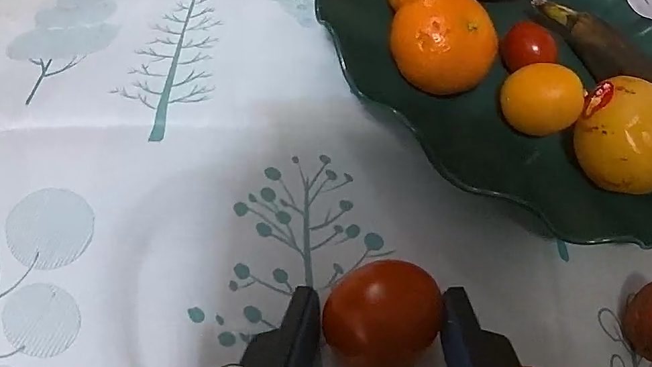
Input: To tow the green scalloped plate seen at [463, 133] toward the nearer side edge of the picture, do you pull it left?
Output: No.
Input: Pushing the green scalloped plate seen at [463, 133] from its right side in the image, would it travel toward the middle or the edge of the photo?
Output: The middle.
